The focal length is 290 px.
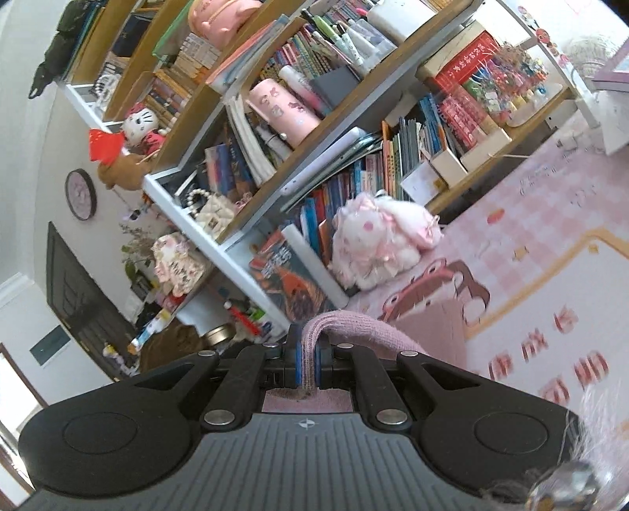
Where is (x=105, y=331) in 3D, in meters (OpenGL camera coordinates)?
(-1.459, -0.510, -1.746)

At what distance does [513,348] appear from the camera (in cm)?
21.4

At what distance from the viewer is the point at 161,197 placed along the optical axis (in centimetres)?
71.6

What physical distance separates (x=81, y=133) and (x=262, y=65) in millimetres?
1138

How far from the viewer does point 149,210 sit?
3.444 ft

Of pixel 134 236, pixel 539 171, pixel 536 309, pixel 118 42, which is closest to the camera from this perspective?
pixel 536 309

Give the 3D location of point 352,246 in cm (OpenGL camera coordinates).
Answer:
(9.3, 3.0, -56.9)

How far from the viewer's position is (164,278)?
816mm

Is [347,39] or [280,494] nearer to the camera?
[280,494]

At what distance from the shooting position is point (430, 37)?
437 millimetres

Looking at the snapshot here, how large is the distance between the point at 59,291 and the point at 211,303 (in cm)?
179.6

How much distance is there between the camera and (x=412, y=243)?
20.41 inches

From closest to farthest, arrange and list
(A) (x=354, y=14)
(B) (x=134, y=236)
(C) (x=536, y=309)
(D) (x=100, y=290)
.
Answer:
(C) (x=536, y=309), (A) (x=354, y=14), (B) (x=134, y=236), (D) (x=100, y=290)

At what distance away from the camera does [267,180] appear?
1.987 ft

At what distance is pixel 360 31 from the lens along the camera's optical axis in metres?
0.42

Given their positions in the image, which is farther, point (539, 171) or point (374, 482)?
point (539, 171)

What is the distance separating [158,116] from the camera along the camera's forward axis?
705 millimetres

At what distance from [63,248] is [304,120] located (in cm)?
190.8

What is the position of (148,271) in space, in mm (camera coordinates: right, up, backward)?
(-769, -43, -1292)

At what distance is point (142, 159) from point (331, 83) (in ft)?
1.79

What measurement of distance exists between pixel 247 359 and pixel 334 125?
22.19 inches

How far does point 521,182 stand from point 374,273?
0.34 metres
